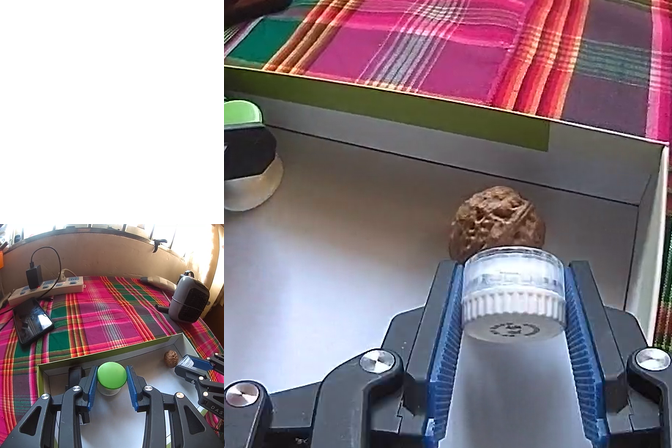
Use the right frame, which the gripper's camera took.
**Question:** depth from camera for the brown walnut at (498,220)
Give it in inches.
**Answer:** 5.1 in

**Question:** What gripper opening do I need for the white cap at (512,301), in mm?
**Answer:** 25 mm

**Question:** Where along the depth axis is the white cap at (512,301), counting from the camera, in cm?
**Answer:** 10.3 cm

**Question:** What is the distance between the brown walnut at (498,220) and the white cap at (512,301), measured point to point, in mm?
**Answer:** 31 mm

